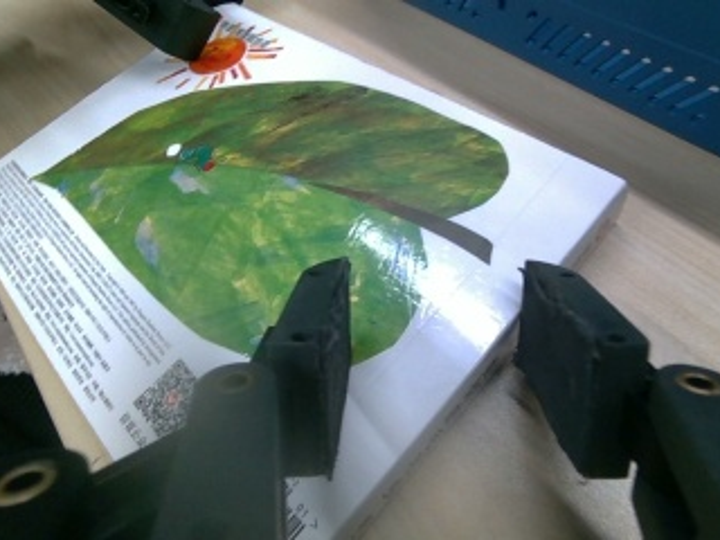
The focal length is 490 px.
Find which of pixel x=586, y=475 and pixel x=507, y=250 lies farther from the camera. pixel x=507, y=250
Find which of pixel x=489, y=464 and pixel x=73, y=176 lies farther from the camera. pixel x=73, y=176
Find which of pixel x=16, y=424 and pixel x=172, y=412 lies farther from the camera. pixel x=16, y=424
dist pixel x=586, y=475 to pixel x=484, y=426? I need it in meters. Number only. 0.044
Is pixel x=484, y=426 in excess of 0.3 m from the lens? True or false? false
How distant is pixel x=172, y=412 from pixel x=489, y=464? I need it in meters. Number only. 0.068
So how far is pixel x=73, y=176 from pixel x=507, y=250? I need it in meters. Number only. 0.150
